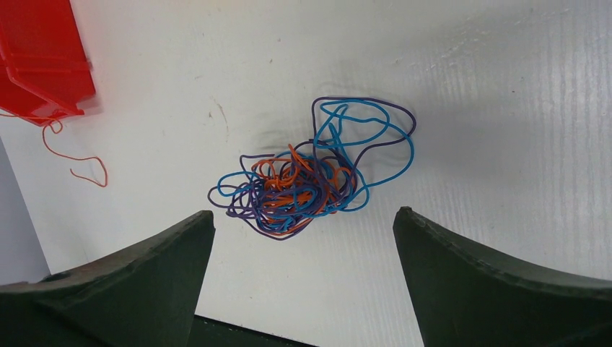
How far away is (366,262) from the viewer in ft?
0.810

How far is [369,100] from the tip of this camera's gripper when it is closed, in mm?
103

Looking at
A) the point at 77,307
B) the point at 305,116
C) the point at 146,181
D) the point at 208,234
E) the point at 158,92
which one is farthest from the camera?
the point at 146,181

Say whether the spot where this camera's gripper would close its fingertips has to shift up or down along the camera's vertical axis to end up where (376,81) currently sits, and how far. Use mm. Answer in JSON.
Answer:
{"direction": "up", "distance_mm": 81}

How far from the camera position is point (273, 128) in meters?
0.261

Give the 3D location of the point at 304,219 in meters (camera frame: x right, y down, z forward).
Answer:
(-0.001, 0.031, 0.225)

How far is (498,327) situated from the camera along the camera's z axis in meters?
0.070

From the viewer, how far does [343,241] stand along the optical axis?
0.831 feet

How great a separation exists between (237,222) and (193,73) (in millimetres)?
150

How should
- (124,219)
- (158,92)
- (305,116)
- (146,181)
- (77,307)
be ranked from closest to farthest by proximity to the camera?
(77,307) → (305,116) → (158,92) → (146,181) → (124,219)

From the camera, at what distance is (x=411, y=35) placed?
0.190 metres

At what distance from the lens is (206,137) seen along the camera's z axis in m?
0.306

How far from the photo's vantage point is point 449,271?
93 millimetres

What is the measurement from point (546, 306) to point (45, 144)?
2.169 ft

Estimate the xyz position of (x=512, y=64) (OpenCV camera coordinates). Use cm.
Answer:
(11.2, -6.1, 16.8)

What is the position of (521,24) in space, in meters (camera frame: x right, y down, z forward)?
(0.113, -0.079, 0.161)

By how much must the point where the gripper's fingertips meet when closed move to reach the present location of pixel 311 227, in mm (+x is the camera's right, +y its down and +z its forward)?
(6, 26, 117)

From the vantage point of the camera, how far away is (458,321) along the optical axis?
87mm

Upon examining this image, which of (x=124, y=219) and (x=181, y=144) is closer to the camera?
(x=181, y=144)

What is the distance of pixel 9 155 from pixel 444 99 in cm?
79.6

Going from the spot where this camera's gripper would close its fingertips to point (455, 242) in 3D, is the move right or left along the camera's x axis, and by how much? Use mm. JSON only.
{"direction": "right", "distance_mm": 48}

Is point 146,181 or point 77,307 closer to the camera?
point 77,307

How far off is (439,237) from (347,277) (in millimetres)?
171

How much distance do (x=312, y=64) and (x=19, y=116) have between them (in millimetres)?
414

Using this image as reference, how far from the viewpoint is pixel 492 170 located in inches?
7.30

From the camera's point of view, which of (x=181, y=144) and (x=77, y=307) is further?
(x=181, y=144)

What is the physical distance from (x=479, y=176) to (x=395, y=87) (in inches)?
3.01
